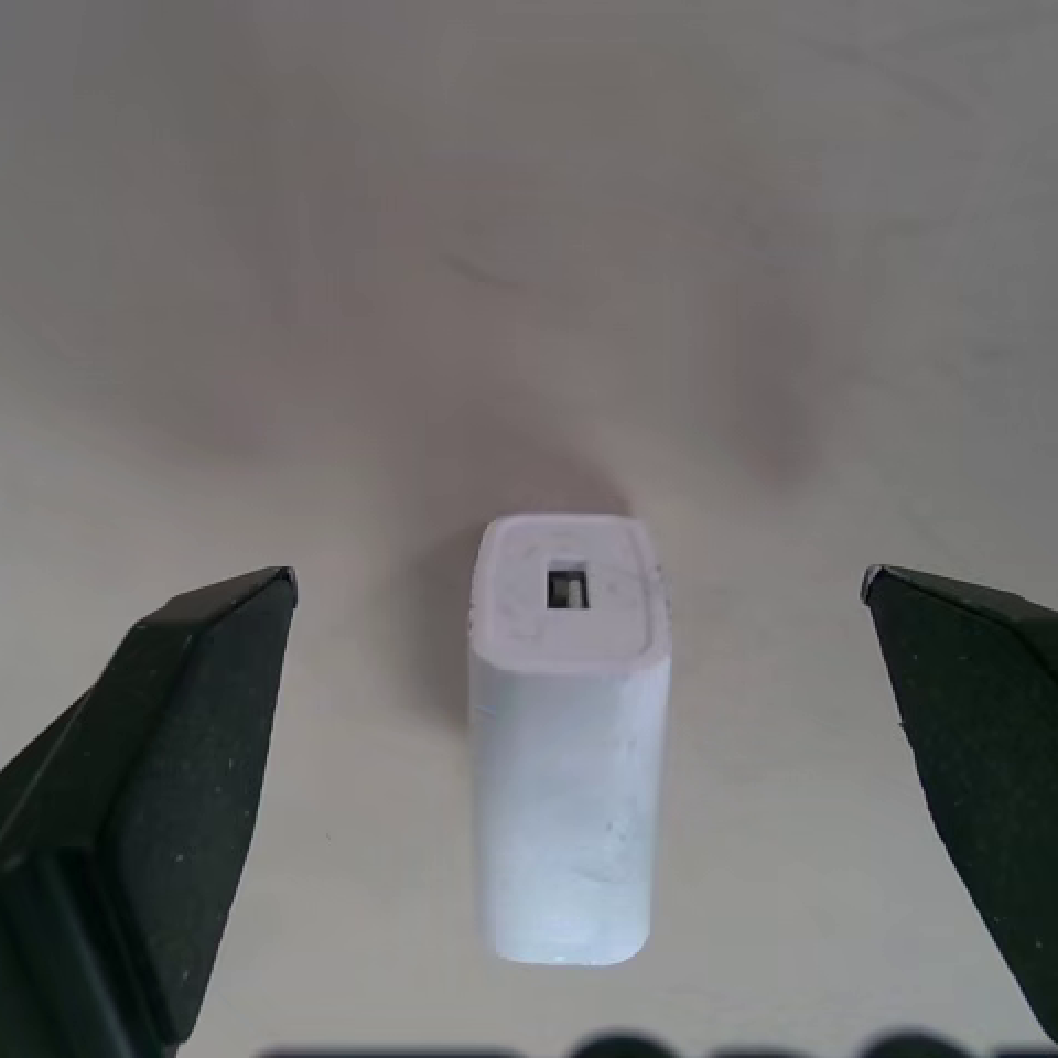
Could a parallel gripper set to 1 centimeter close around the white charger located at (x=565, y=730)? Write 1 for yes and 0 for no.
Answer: 0
